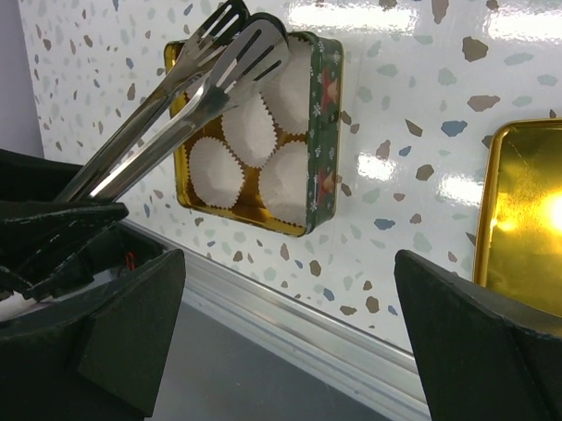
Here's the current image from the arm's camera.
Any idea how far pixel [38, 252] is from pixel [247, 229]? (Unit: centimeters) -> approx 22.8 cm
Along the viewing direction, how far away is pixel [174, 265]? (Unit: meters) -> That's 0.137 m.
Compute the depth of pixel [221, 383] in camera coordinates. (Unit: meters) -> Around 0.545 m.
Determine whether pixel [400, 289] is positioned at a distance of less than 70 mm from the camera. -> no
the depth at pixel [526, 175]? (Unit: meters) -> 0.255 m, roughly.
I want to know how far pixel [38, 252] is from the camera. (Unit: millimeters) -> The camera is 241 mm from pixel [38, 252].
